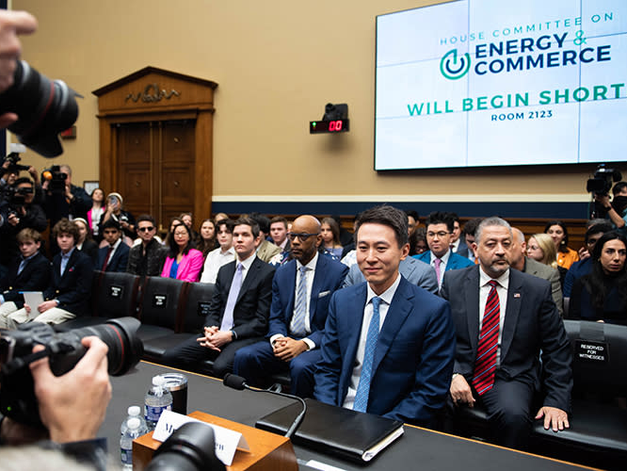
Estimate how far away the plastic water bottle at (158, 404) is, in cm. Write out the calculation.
Edges: (153, 376), (153, 429)
Real size ≈ 16.0 cm
Size in pixels = 429 − 376 = 53 px
Focal length ≈ 500 px
Depth = focal length × real size ÷ size in pixels = 500 × 16.0 ÷ 53 = 150.9 cm
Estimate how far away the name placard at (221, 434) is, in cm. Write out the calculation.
Edges: (157, 421), (236, 449)
Real size ≈ 19.7 cm
Size in pixels = √((236 − 157)² + (449 − 421)²) = 84 px
Depth = focal length × real size ÷ size in pixels = 500 × 19.7 ÷ 84 = 117.3 cm
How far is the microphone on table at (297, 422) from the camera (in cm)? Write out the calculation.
Edges: (225, 375), (295, 434)
Real size ≈ 26.0 cm
Size in pixels = √((295 − 225)² + (434 − 375)²) = 92 px
Depth = focal length × real size ÷ size in pixels = 500 × 26.0 ÷ 92 = 141.3 cm
